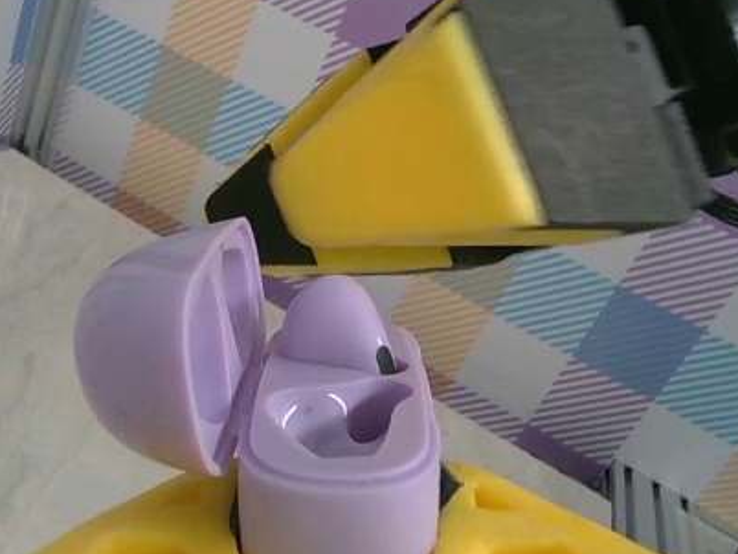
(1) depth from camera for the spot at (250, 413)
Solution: Approx. 7.3 centimeters
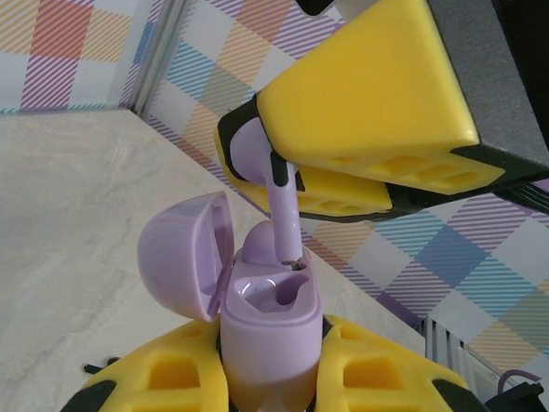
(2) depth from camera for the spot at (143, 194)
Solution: Approx. 54.1 centimeters
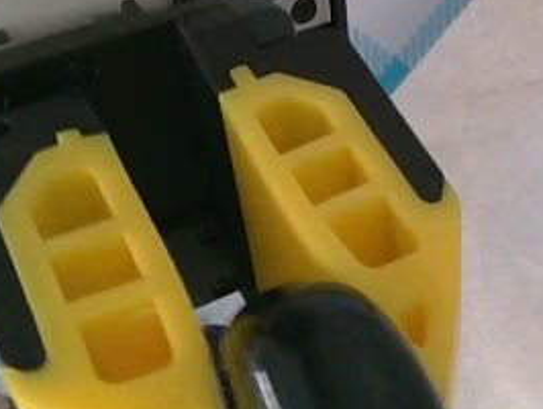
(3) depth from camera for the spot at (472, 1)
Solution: Approx. 68.7 centimeters
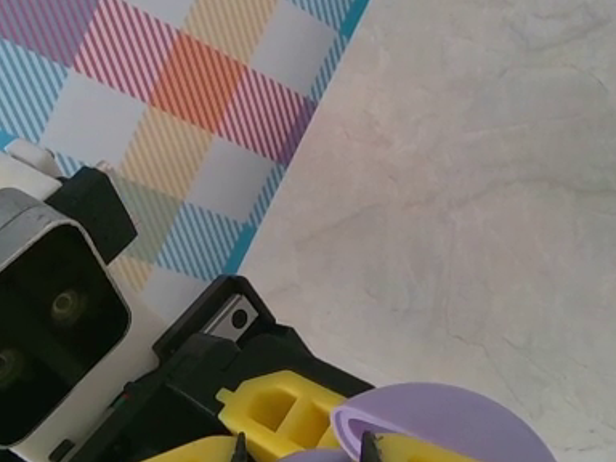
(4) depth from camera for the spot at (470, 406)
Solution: Approx. 11.4 centimeters
